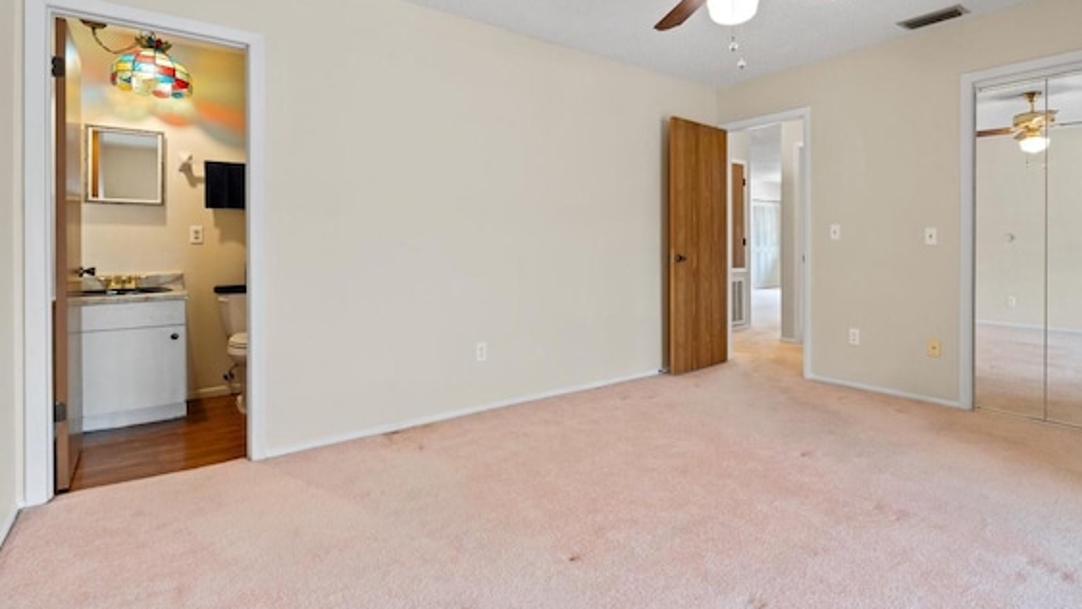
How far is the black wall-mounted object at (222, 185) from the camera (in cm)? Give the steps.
Edge pixels: (224, 161), (224, 209)
True size ≈ 33.6 cm
Apparent size = 209 - 161 = 48 px
Focal length ≈ 570 px
Distance = focal length · true size / apparent size = 570 · 33.6 / 48 = 399.0 cm
